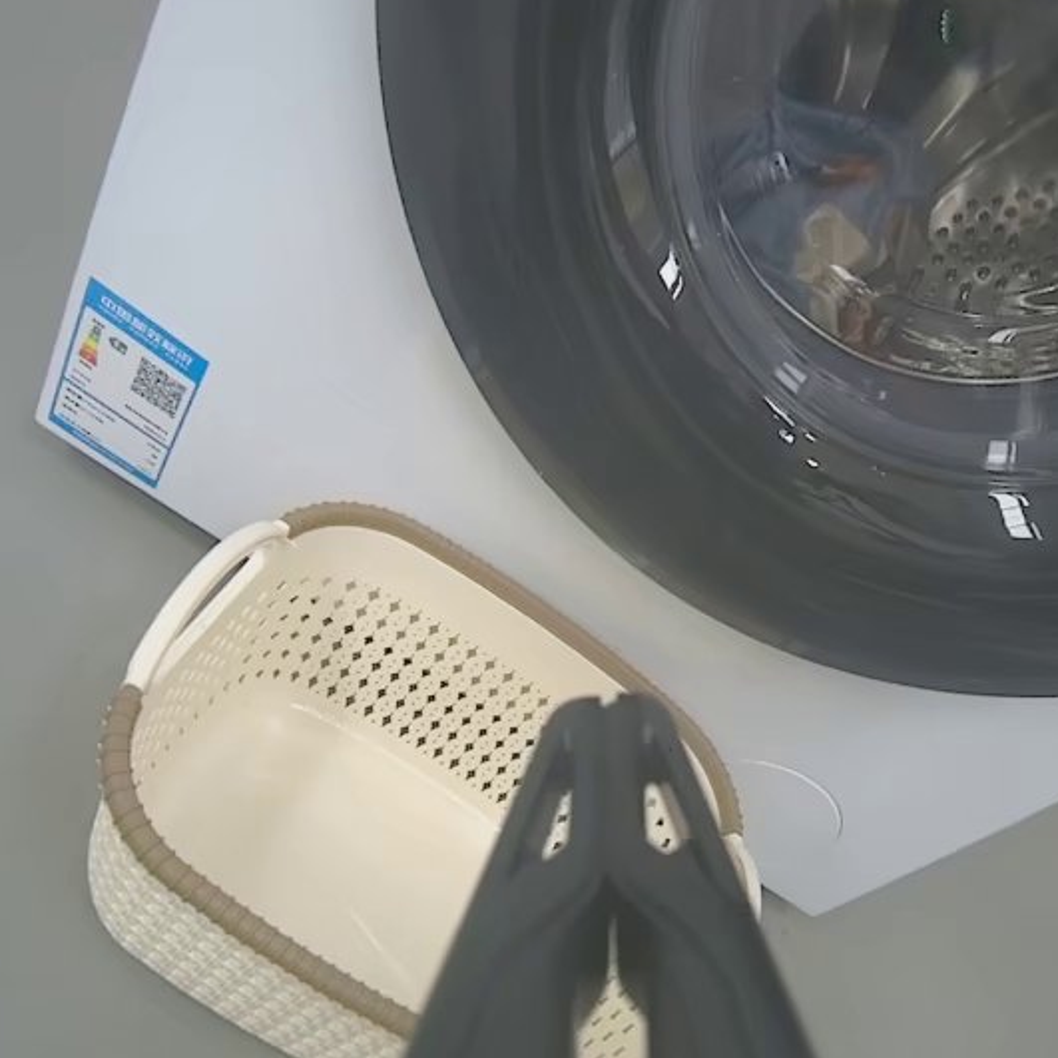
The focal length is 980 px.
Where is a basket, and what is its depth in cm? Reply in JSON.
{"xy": [341, 694], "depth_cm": 55.4}
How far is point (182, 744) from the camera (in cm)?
49.6
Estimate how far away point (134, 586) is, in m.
0.533
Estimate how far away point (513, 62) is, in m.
0.338
